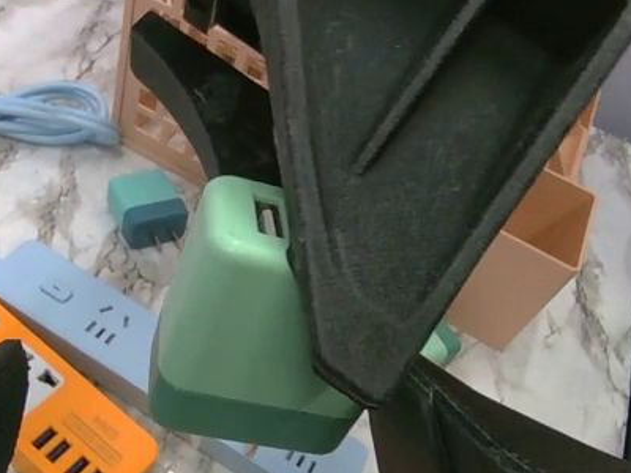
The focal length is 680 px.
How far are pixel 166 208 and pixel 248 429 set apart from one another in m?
0.329

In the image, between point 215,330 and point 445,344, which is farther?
point 445,344

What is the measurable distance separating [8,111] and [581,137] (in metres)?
0.458

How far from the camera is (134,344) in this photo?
1.183 feet

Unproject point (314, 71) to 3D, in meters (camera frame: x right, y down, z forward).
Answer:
(-0.001, -0.028, 0.118)

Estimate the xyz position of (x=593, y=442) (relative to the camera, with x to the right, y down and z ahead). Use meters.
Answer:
(0.174, 0.131, 0.450)

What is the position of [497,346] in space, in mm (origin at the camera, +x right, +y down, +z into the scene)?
(121, 74, 477)

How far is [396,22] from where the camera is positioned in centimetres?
12.5

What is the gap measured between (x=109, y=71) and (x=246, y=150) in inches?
16.58

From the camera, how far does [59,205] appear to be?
0.445 m

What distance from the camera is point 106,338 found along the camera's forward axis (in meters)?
0.358

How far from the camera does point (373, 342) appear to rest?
0.102 m

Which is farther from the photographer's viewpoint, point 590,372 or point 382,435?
point 590,372

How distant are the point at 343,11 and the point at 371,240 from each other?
4.3cm

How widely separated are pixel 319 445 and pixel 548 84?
0.076 meters

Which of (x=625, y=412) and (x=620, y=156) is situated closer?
(x=625, y=412)

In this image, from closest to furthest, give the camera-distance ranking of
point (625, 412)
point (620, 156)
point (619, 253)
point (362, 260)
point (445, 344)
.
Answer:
point (362, 260) → point (445, 344) → point (625, 412) → point (619, 253) → point (620, 156)

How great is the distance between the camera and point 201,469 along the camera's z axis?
1.167ft

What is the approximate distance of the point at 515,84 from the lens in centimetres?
12.6

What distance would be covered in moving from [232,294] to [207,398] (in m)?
0.023

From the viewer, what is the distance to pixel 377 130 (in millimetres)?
116

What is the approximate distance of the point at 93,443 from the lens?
1.031 ft

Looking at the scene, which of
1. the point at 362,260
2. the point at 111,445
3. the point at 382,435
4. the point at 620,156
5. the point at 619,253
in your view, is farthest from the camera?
the point at 620,156
